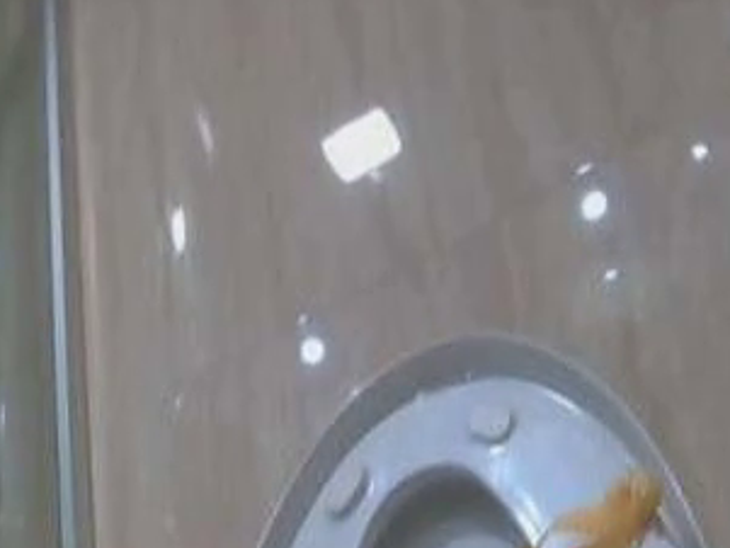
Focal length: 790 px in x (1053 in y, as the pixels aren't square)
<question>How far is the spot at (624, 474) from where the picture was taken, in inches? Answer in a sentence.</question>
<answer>Measured from the camera, the spot at (624, 474) is 20.6 inches away.</answer>
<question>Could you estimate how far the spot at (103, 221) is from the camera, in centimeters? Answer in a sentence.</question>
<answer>Relative to the camera, the spot at (103, 221) sits at a depth of 130.0 centimeters.</answer>
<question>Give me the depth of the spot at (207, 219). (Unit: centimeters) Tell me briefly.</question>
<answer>The spot at (207, 219) is at a depth of 119.7 centimeters.</answer>
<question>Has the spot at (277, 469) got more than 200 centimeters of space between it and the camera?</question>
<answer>no</answer>
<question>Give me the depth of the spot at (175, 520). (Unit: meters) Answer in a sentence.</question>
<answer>The distance from the camera to the spot at (175, 520) is 1.048 meters.</answer>
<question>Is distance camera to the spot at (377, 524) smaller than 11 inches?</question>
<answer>no</answer>
